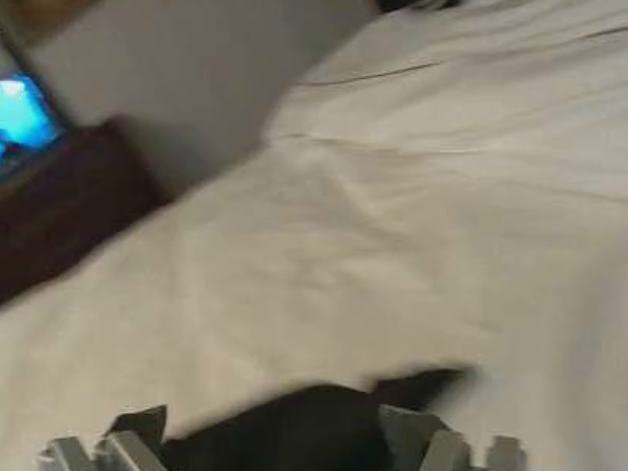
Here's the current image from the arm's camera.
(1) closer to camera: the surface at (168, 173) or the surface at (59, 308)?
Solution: The surface at (59, 308) is the nearer one.
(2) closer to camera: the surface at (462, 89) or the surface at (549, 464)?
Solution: The surface at (549, 464) is the nearer one.
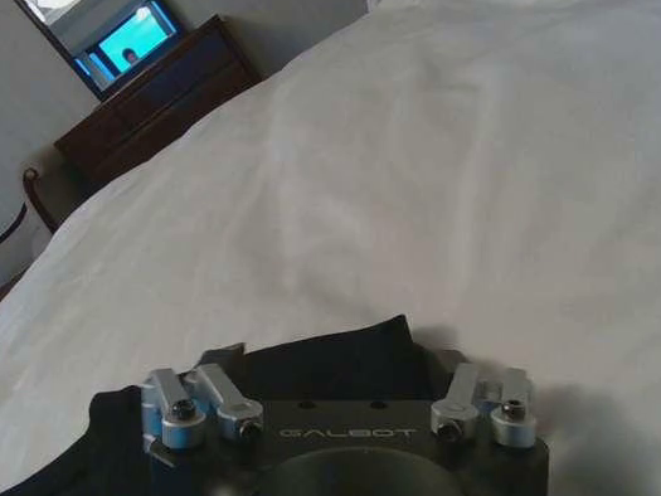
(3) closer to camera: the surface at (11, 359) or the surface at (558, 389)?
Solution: The surface at (558, 389) is the nearer one.
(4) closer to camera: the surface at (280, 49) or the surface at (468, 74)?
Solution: The surface at (468, 74) is the nearer one.
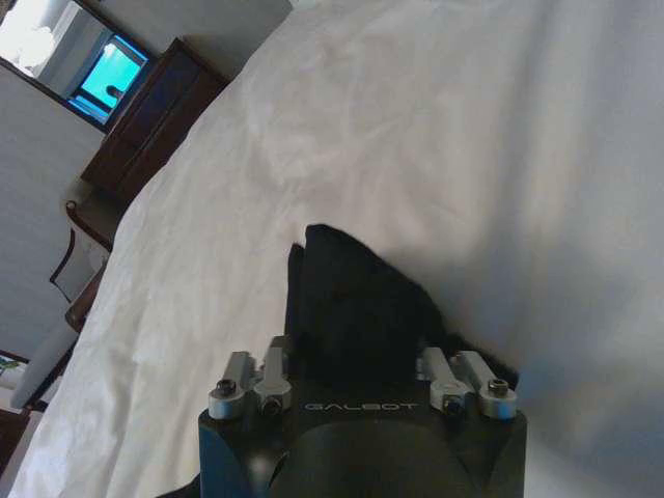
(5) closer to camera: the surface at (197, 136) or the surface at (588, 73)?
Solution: The surface at (588, 73) is the nearer one.
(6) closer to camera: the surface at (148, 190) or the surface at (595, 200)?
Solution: The surface at (595, 200) is the nearer one.
